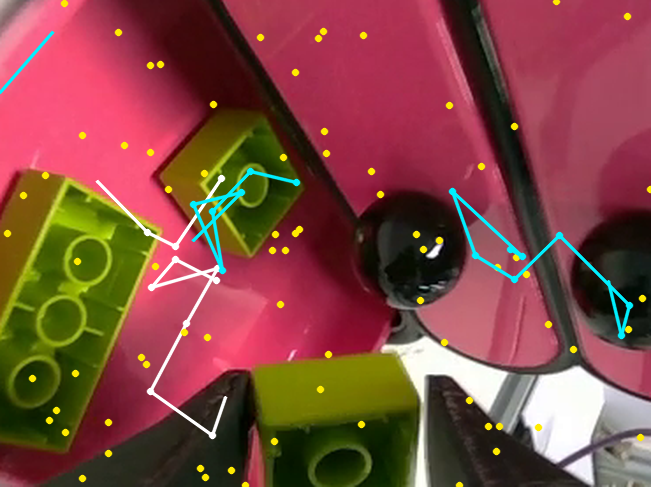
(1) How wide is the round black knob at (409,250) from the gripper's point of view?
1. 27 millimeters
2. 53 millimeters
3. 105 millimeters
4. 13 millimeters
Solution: 1
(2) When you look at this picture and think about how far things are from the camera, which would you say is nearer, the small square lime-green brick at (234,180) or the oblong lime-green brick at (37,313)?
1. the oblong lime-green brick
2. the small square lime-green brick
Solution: 1
